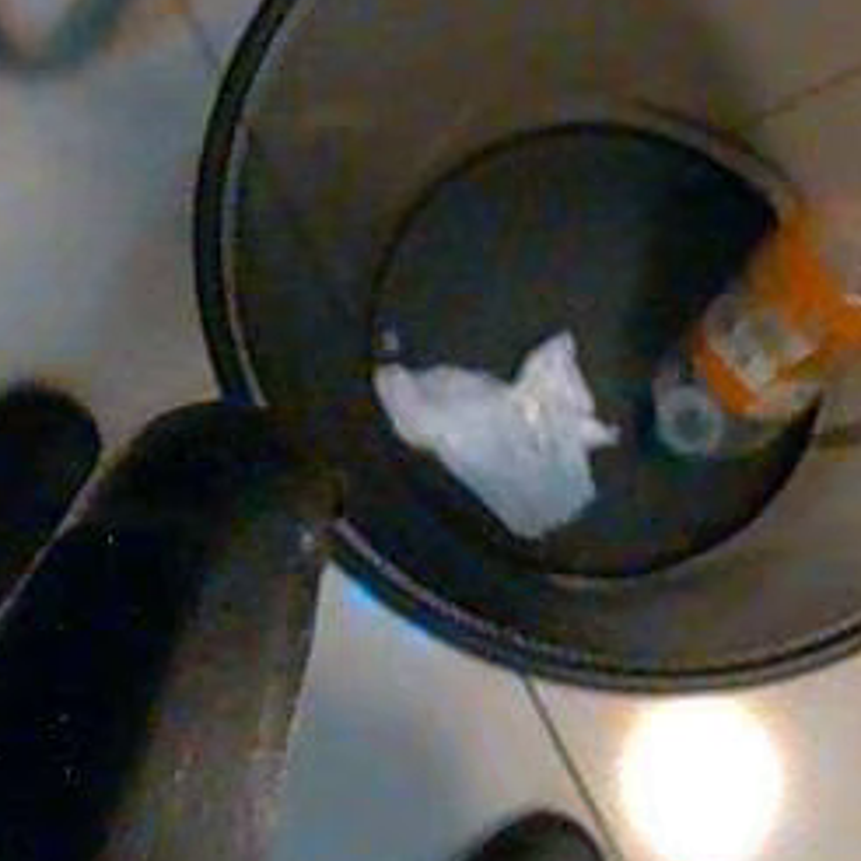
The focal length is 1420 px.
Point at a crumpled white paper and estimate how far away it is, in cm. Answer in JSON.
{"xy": [498, 428], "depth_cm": 59.7}
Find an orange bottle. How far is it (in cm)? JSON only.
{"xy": [803, 309], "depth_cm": 52.9}
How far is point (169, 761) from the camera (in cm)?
6.7
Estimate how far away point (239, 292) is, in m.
0.388
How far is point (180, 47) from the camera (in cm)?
62.2
